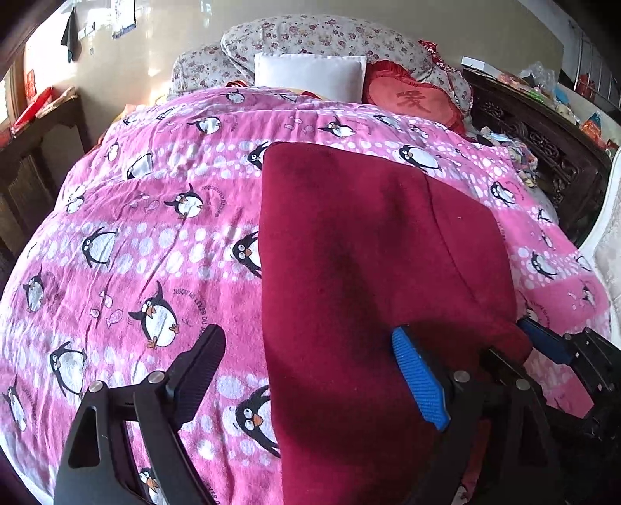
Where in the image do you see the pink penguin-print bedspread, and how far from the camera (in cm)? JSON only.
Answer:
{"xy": [155, 233], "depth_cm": 21.3}

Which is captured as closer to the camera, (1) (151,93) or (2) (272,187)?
(2) (272,187)

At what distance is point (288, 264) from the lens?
128 mm

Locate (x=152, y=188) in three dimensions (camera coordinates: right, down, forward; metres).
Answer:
(-0.198, -0.092, 0.247)

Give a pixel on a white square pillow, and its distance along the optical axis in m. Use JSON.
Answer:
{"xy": [311, 76], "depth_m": 0.623}

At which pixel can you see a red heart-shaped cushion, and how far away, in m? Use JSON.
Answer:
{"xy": [411, 101], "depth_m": 0.659}

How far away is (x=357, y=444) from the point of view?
0.277ft

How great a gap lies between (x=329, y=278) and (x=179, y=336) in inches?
4.72

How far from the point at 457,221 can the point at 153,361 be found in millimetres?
246

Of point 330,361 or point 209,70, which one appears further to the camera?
point 209,70

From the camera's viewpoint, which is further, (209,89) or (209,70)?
(209,70)

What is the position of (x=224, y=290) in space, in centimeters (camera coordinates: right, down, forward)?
(-6.7, 2.3, 18.3)

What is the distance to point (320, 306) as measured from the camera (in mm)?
115

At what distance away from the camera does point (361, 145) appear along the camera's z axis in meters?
0.274

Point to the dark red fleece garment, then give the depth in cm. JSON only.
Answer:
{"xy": [361, 272], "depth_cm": 12.9}

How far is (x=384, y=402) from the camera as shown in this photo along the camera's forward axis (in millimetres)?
95

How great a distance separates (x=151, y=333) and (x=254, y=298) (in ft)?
0.296

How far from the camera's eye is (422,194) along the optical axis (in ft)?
0.526

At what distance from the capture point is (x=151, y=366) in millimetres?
136

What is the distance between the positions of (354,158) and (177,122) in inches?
10.94

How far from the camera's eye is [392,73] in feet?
2.239
